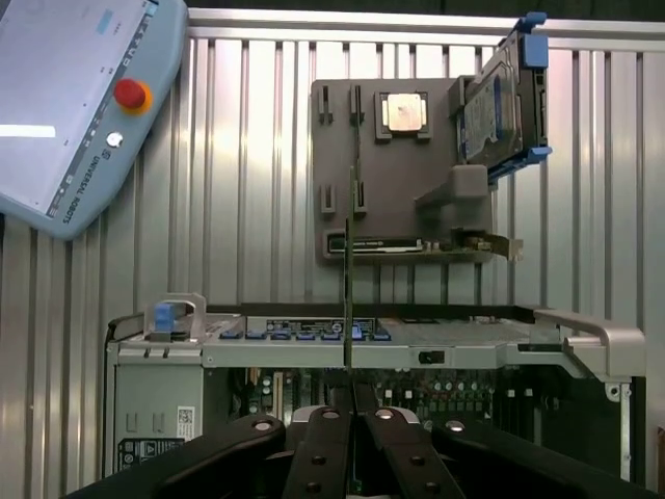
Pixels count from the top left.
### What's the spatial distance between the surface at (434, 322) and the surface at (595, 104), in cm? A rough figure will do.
approximately 34 cm

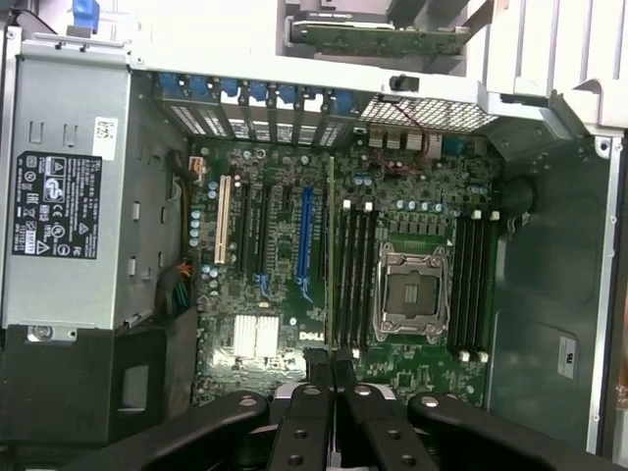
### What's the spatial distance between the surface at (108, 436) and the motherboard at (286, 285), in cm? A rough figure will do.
approximately 20 cm

